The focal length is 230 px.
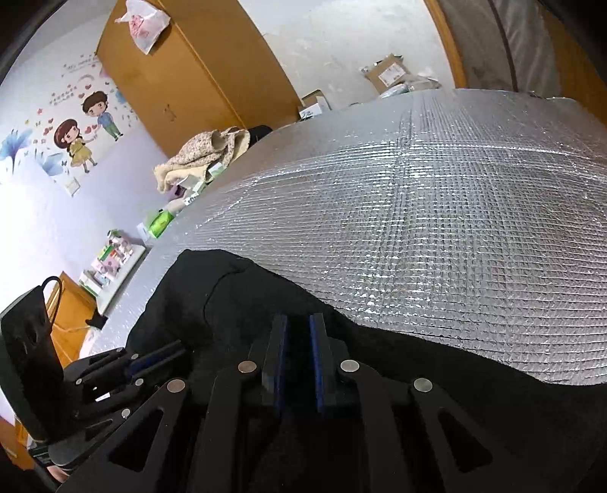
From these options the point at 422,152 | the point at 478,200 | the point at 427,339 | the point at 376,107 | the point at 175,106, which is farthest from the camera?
the point at 175,106

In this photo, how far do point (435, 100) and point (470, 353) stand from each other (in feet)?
1.38

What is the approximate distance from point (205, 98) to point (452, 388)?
4.126 feet

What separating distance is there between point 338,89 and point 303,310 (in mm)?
1425

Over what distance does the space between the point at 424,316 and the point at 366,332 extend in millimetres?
33

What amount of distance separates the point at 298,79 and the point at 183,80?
0.70 m

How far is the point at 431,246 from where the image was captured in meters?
0.13

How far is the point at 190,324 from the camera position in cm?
16.9

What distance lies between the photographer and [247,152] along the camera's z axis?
53.3cm

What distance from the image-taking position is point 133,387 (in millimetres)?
104

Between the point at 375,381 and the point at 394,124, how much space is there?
332 mm

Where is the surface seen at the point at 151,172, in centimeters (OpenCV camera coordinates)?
(-104.9, -61.3, 130.7)

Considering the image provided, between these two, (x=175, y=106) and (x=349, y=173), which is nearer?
(x=349, y=173)

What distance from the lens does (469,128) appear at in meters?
0.20

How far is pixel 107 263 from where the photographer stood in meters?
0.97

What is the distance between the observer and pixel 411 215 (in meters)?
0.16

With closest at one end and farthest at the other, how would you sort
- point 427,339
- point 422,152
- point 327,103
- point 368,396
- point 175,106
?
point 368,396, point 427,339, point 422,152, point 175,106, point 327,103

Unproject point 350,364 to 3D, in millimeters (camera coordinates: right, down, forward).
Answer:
(17, 37, 76)

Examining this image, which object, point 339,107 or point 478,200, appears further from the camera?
point 339,107

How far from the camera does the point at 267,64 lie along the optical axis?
99.1 centimetres

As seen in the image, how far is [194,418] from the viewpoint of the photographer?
0.06 meters

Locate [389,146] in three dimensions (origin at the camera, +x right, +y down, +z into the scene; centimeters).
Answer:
(10.2, -13.3, 23.7)

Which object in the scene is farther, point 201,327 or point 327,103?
point 327,103
